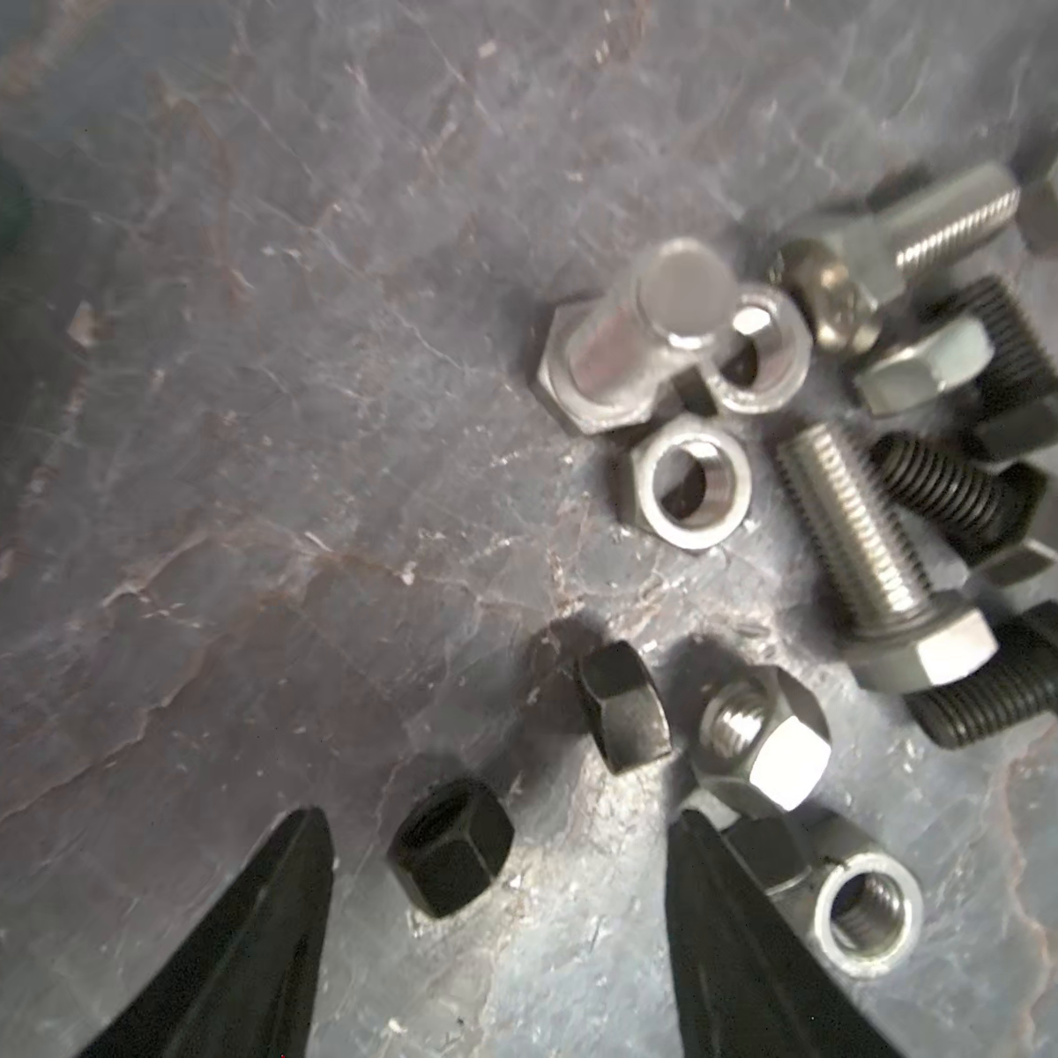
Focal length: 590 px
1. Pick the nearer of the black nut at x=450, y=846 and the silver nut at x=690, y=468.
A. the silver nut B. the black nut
B
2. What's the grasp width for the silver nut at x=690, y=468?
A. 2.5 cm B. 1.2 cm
A
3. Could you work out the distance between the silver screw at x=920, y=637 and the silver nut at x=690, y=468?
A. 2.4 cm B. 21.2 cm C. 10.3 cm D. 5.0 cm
D
